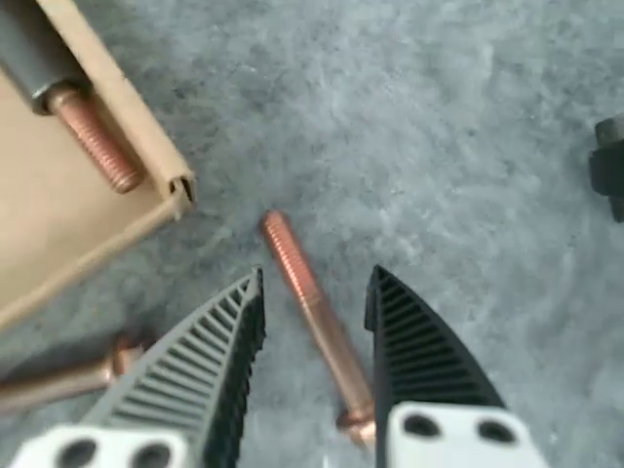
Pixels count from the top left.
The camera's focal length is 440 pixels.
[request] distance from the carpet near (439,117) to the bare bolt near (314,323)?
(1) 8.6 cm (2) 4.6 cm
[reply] (1) 8.6 cm
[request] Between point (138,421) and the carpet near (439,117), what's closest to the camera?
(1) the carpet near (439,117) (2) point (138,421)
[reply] (2) point (138,421)
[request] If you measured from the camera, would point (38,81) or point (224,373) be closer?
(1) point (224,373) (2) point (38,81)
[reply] (1) point (224,373)
